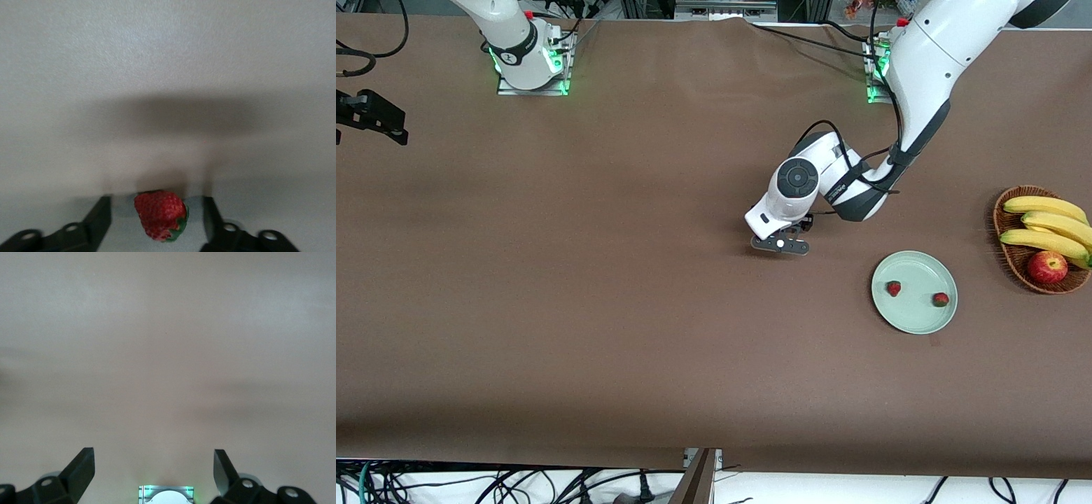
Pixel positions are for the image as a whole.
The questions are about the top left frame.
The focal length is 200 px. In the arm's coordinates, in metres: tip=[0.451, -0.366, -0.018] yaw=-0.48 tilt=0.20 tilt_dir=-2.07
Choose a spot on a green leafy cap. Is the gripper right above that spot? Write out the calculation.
Green leafy cap: at (177, 232)
Where the gripper would land: (156, 204)
Error right in the picture ≈ 0.016 m
Error up in the picture ≈ 0.006 m (measured in the arm's xy plane; from this camera angle, the point appears below the landing spot)
Picture right, in the arm's axes = (cos(yaw), sin(yaw)) = (cos(-0.48), sin(-0.48)) = (0.887, -0.462)
Picture up, in the arm's axes = (-sin(yaw), cos(yaw)) = (0.462, 0.887)
Move = error right × picture right + error up × picture up = 0.016 × (0.887, -0.462) + 0.006 × (0.462, 0.887) = (0.017, -0.002) m
Goal = tip + move = (0.451, -0.366) + (0.017, -0.002) = (0.468, -0.368) m
Distance to move = √(0.017² + (-0.002)²) = 0.017 m
Lined up (within 0.02 m)? 0.017 < 0.02, so yes
